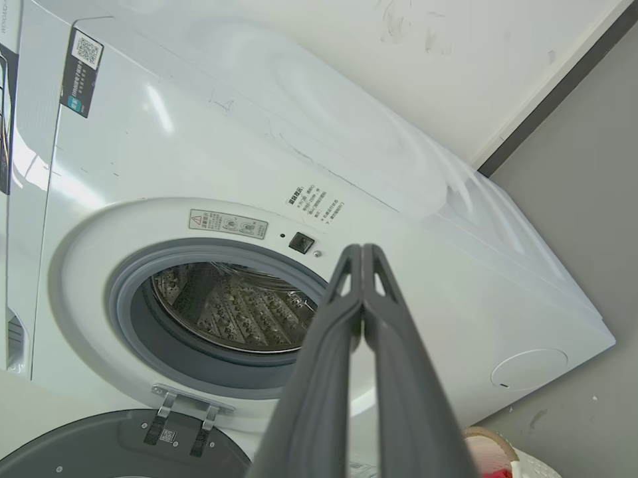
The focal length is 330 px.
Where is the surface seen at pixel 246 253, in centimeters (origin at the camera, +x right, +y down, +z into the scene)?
(-8.3, 1.6, 39.6)

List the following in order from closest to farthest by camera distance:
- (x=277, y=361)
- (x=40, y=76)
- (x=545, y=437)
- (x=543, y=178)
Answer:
(x=40, y=76) → (x=545, y=437) → (x=277, y=361) → (x=543, y=178)

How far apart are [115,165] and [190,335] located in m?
0.40

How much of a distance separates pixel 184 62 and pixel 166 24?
0.08 metres

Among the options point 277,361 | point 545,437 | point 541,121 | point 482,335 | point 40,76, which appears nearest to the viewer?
point 40,76

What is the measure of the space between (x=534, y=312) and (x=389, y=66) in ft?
2.17

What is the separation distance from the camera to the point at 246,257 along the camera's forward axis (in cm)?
39.8

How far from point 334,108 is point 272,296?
1.792ft

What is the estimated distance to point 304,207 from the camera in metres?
0.33

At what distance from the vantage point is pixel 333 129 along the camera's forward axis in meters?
0.40

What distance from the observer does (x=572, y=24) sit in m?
0.67

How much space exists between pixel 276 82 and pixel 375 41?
1.591 ft

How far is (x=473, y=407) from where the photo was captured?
0.54 meters

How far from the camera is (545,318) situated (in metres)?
0.40

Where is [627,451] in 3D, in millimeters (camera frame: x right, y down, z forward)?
(399, 279, 370)

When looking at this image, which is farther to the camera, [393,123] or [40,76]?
[393,123]

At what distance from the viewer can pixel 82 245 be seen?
16.02 inches

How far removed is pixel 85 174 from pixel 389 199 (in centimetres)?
29.3

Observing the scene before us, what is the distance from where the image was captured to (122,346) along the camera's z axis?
53.2 centimetres

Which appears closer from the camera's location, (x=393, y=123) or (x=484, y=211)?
(x=484, y=211)

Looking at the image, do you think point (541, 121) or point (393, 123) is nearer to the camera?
point (393, 123)

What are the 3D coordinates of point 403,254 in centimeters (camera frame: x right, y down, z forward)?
(9.1, 1.7, 35.2)

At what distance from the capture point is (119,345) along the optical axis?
20.87 inches
